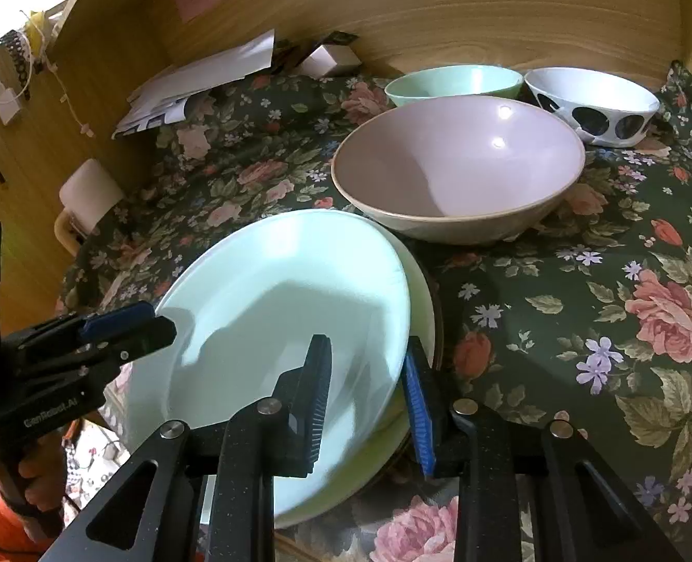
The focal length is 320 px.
Q: What is the true 3D distance from the floral table at (630, 288) to the mint plate at (277, 319) in centimetres?
A: 20.0
Q: Which lies at a shorter distance from the camera: point (490, 344) or point (467, 177)?
A: point (490, 344)
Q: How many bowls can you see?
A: There are three bowls.
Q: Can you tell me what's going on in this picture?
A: A black gripper is reaching toward pale green plates on a surface covered with a dark floral cloth. Behind the plates are a large pinkish bowl and some smaller bowls, with papers lying near the wooden wall. Another black gripper arm is visible on the left.
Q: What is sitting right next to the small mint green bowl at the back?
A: A white bowl with large black spots is next to it.
